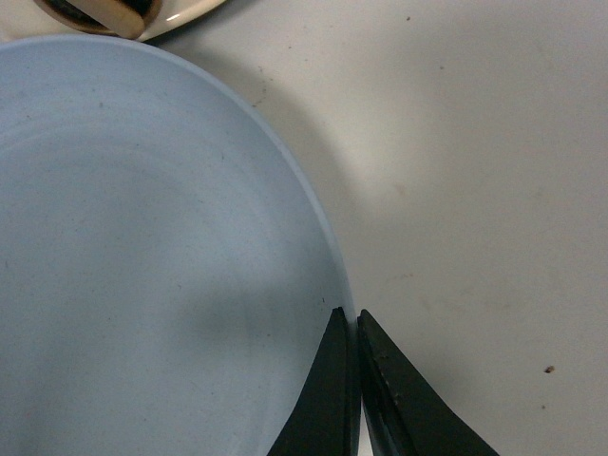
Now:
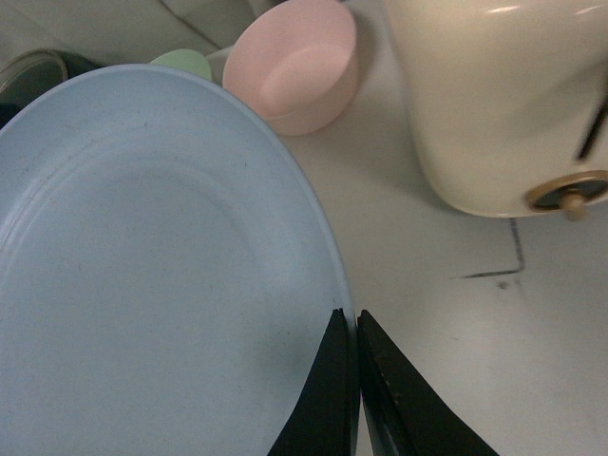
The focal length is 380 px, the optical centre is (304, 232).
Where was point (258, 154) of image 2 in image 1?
moved
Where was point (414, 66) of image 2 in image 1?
out of view
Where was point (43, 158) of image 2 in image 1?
out of view
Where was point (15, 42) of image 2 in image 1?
out of view
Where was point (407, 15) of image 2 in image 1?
out of view
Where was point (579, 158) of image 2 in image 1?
out of view
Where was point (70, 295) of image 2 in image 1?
out of view
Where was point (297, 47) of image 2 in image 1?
out of view
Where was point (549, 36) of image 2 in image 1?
out of view
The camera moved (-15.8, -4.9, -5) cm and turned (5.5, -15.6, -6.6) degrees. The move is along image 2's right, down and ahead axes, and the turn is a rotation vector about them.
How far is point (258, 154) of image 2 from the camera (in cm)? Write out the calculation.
Match in image 1: it moved, so can't triangulate
Estimated depth ≈ 12.2 cm
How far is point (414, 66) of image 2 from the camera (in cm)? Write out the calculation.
Match in image 1: out of view, so can't triangulate
Estimated depth ≈ 14.4 cm
